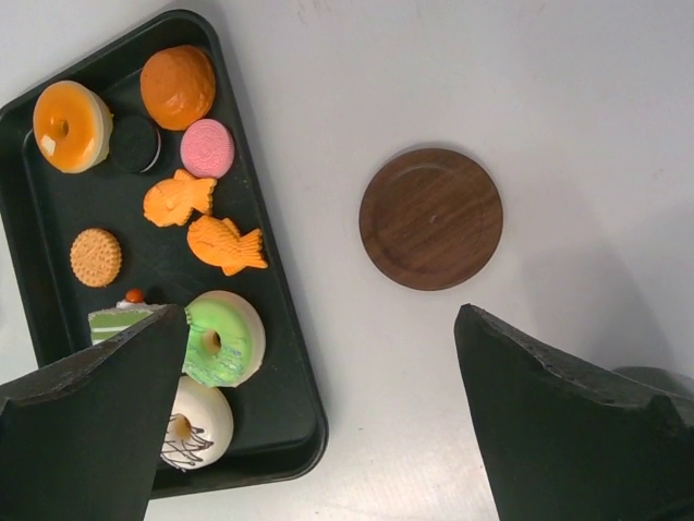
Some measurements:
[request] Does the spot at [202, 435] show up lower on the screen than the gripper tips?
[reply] Yes
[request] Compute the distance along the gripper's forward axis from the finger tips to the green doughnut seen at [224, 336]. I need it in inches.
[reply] 3.2 in
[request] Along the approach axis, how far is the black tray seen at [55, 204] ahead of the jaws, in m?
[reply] 0.215 m
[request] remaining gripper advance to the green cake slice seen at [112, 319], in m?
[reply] 0.108 m
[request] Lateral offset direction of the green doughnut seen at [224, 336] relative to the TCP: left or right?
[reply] Left
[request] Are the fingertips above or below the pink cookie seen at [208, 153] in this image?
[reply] Below
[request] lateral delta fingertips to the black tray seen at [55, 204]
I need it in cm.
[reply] Left by 23.6 cm
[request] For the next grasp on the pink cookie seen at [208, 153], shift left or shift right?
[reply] Left
